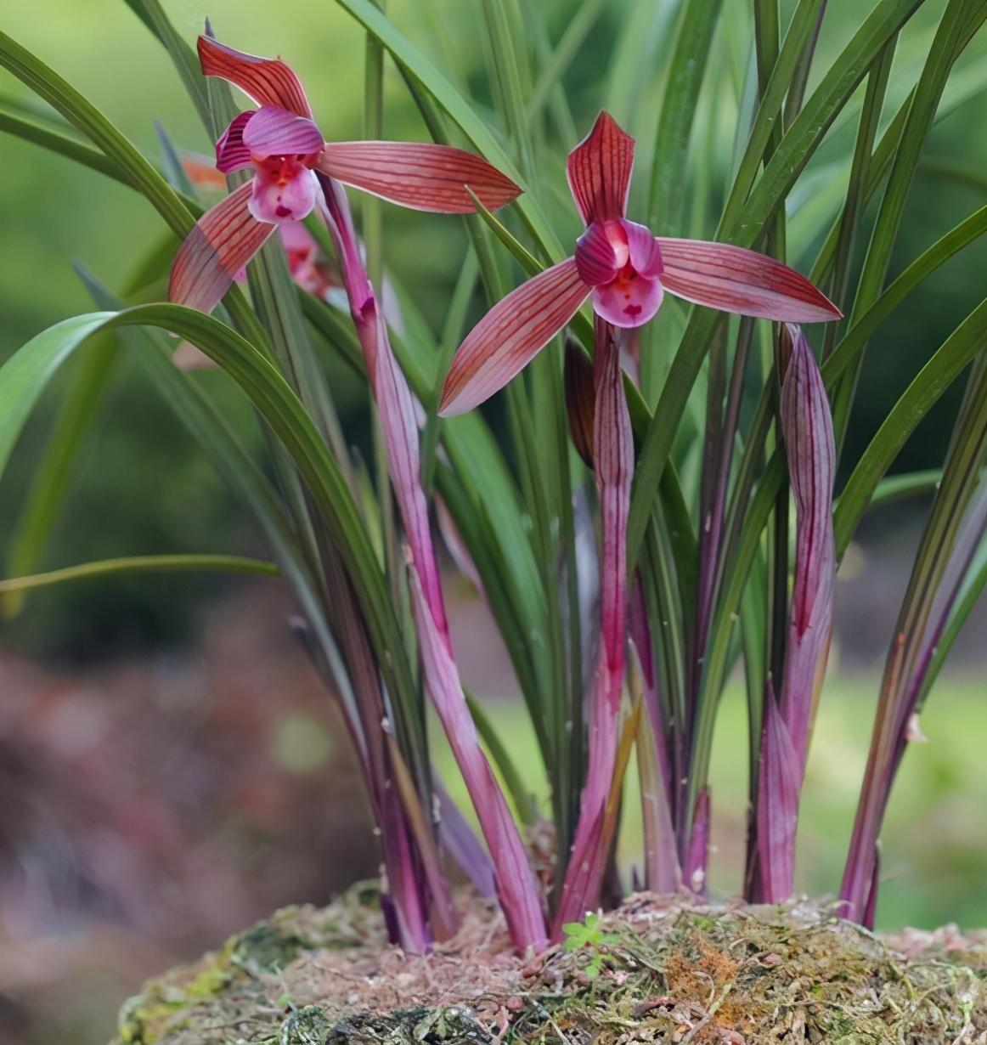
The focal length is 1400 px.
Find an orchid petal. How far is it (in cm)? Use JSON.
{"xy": [419, 175], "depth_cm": 19.6}
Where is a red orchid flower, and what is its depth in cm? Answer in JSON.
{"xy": [619, 279], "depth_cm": 19.2}
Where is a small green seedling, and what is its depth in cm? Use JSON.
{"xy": [589, 941], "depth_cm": 20.9}
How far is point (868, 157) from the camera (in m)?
0.213
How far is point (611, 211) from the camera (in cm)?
19.4
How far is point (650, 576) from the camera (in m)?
0.230
